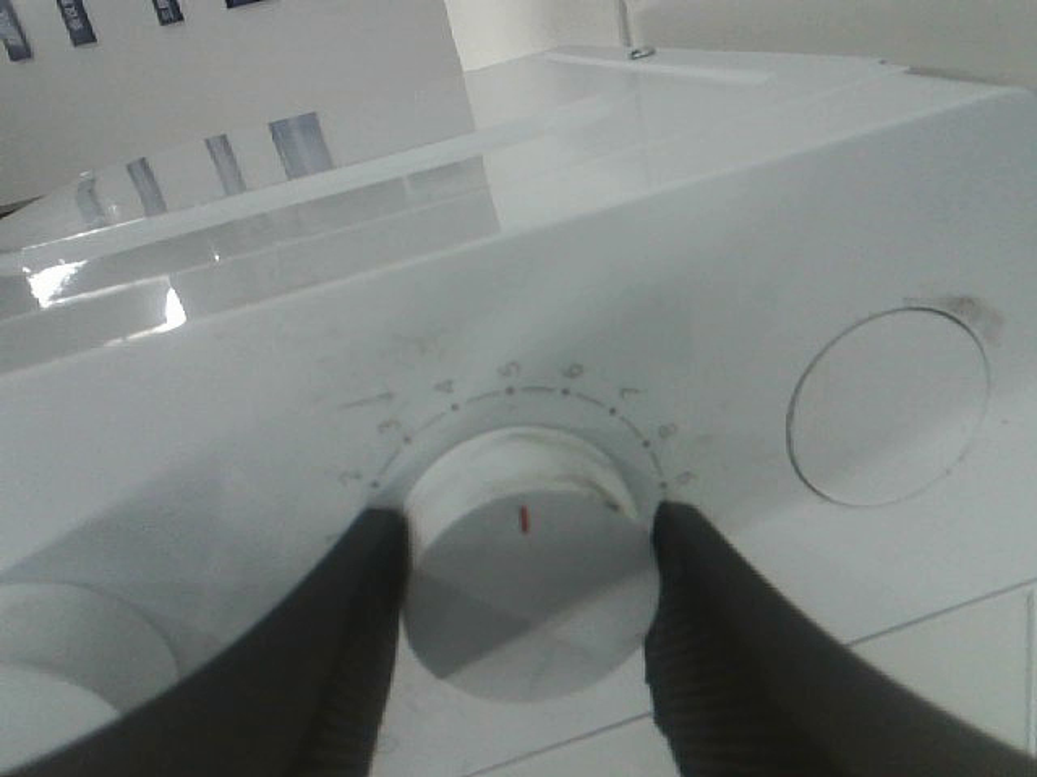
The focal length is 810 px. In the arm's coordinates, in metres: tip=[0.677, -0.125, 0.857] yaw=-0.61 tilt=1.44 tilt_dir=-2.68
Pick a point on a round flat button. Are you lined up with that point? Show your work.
Round flat button: at (890, 407)
Where the gripper would land, going straight down: (519, 567)
Error right in the image ≈ -0.008 m (as if seen from straight overhead; perspective puts the point's pixel right of the landing spot)
Error up in the image ≈ -0.007 m (as if seen from straight overhead; perspective puts the point's pixel above the landing spot)
Image right, in the arm's axes = (cos(yaw), sin(yaw)) = (cos(-0.61), sin(-0.61)) = (0.820, -0.573)
Image up, in the arm's axes = (-sin(yaw), cos(yaw)) = (0.573, 0.820)
Move = error right × image right + error up × image up = -0.008 × (0.820, -0.573) + (-0.007) × (0.573, 0.820) = (-0.011, -0.001) m
New position = tip + move = (0.677, -0.125) + (-0.011, -0.001) = (0.666, -0.126) m
Length of the move = √((-0.011)² + (-0.001)²) = 0.011 m
Lined up (within 0.02 m)? 0.011 < 0.02, so yes
